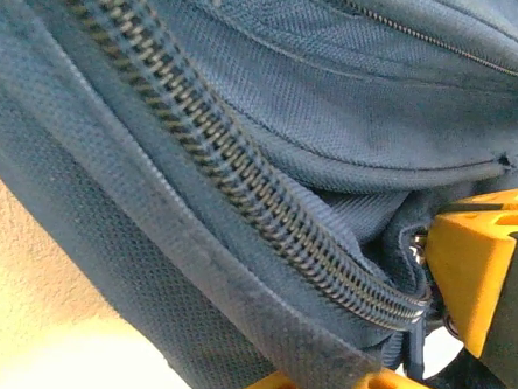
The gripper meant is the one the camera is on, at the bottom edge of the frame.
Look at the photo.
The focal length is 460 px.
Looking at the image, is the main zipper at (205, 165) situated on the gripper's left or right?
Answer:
Left
